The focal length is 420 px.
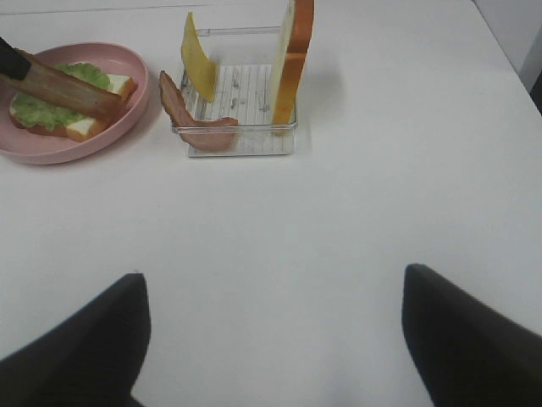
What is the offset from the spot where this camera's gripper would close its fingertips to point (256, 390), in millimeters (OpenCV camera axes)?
(-11, 121, 200)

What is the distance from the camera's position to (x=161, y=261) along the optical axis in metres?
0.40

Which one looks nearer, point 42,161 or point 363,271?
point 363,271

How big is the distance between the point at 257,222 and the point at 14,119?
0.32 m

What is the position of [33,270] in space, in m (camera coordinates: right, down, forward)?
(-0.221, 0.077, 0.398)

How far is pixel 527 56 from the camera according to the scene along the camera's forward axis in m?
0.53

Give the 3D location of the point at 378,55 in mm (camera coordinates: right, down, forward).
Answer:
(146, -180, 579)

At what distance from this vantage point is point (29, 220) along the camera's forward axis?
434 millimetres

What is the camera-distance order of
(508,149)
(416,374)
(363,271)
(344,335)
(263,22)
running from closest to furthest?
(416,374), (344,335), (363,271), (508,149), (263,22)

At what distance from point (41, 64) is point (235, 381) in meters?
0.39

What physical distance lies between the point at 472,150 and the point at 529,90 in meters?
0.18

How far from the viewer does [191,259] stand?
1.297 feet

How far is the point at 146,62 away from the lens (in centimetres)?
59.8

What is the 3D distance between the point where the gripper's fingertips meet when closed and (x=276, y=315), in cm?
24.7

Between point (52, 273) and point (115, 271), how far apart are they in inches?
2.30

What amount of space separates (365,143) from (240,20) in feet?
1.01

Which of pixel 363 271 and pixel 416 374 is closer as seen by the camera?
pixel 416 374

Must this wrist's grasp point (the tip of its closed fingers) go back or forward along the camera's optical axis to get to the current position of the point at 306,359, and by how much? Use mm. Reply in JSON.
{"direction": "forward", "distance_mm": 211}

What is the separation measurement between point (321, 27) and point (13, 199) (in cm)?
46.2

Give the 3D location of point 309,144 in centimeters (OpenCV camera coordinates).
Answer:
(4.4, -4.9, 48.1)

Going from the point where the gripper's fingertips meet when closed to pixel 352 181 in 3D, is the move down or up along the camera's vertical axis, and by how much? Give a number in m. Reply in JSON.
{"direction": "up", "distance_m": 0.038}

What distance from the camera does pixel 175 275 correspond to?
1.265ft

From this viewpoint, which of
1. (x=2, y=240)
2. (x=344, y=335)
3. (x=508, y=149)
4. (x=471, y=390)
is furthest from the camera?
(x=508, y=149)

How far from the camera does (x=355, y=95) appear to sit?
53.0 cm

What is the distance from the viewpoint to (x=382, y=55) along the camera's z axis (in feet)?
1.90

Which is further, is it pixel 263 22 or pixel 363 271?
pixel 263 22

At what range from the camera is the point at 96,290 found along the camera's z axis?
0.38m
